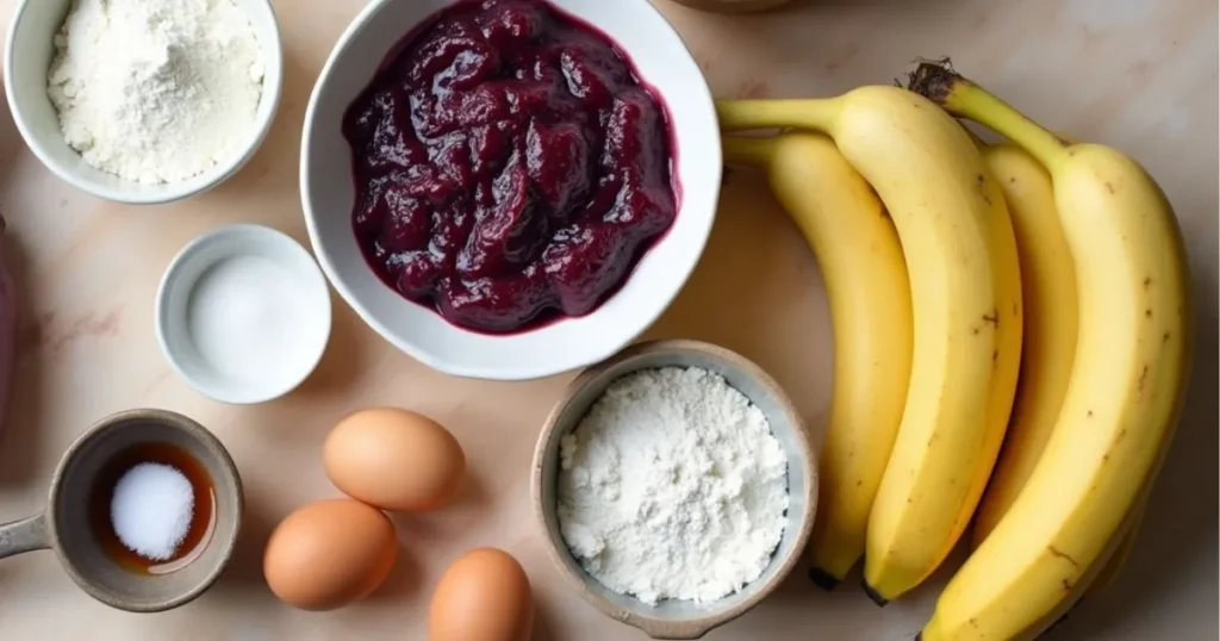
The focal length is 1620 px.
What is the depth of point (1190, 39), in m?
0.67
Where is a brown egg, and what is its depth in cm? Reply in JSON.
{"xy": [394, 459], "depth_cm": 62.8}
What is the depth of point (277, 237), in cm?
65.3
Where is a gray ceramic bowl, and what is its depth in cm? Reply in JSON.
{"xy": [779, 427], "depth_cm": 63.6}
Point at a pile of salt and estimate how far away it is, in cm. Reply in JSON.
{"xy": [153, 509], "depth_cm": 65.1}
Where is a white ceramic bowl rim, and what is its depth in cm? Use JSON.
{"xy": [213, 256], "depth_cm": 66.2}
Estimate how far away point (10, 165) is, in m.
0.67
